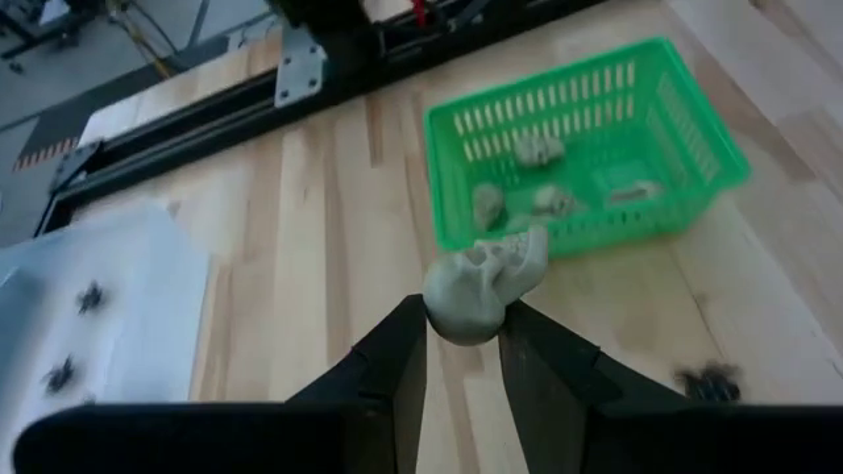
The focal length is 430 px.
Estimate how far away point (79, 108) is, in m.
2.601
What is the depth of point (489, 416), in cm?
23.0
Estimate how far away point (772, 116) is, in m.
0.262
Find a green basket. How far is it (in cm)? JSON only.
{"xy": [685, 125], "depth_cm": 23.5}
